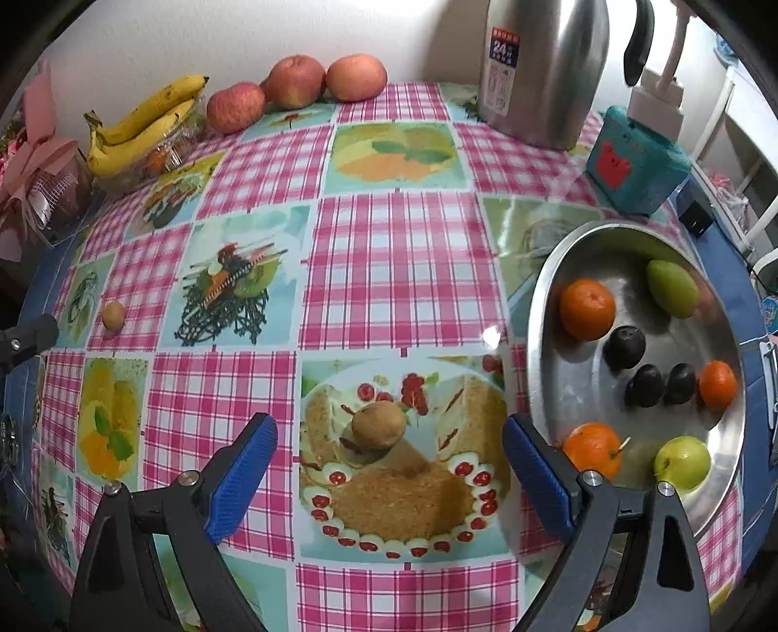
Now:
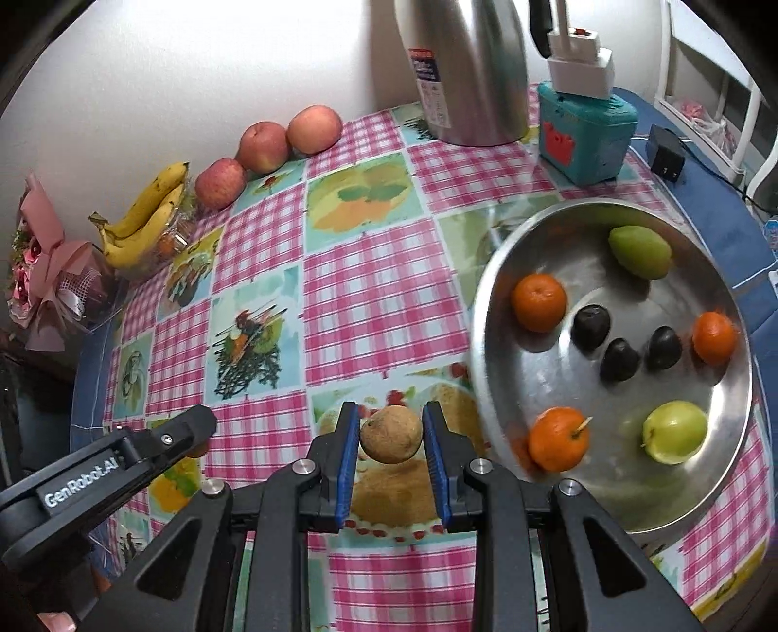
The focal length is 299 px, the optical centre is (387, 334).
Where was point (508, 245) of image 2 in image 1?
[567, 243]
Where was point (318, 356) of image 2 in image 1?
[319, 313]
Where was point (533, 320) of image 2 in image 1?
[581, 325]
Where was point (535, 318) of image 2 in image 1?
[584, 324]
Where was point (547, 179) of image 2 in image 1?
[592, 195]
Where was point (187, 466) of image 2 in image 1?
[124, 422]
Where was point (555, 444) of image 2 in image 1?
[591, 461]
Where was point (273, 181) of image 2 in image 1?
[294, 118]
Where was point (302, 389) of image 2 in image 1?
[291, 350]
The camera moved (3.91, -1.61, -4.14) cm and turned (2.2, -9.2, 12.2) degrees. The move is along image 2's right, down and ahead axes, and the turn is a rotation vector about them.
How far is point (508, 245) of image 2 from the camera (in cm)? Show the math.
Same point in image 1: (567, 243)
Lens distortion: too large to triangulate
Estimated depth ~ 17.4 cm
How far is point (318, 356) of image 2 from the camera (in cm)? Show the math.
Same point in image 1: (319, 313)
Lens distortion: small
Without the rotation = (319, 313) rotated by (-2.2, 9.2, -12.2) degrees = (366, 334)
Disparity in x = 366 - 318 = 48 px
Pixels from centre = 366 - 387 = -21 px
Depth = (focal length * move right - pixels from centre * move ahead) / disparity = (299 * 3.91 - (-21) * (-4.14)) / 48 = (1169.09 - 86.94) / 48 = 1082.15 / 48 = 22.5 cm
